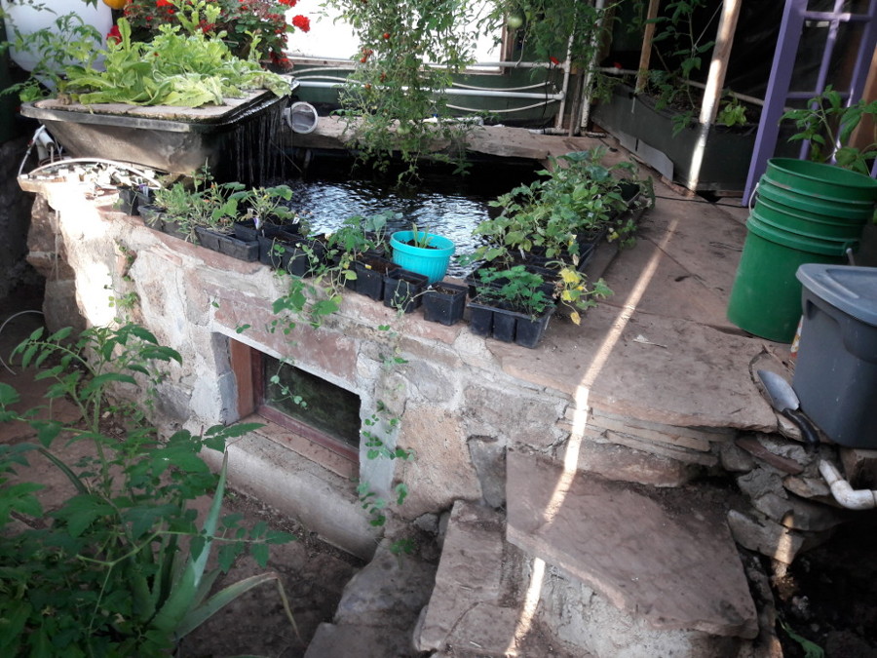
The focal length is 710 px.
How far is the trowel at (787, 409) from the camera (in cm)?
174.2
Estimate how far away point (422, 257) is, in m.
2.215
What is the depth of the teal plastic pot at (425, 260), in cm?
227.5
